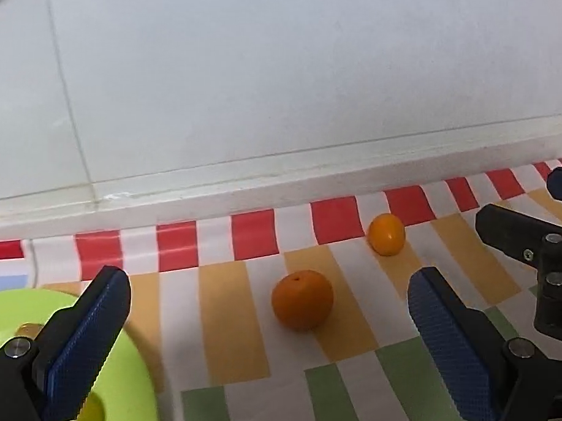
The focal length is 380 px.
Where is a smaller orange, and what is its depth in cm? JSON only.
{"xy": [385, 234], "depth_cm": 28.7}
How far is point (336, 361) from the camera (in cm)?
21.7
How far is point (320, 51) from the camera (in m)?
0.285
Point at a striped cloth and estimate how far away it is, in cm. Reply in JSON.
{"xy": [249, 395], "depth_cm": 19.8}
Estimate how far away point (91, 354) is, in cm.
8.1
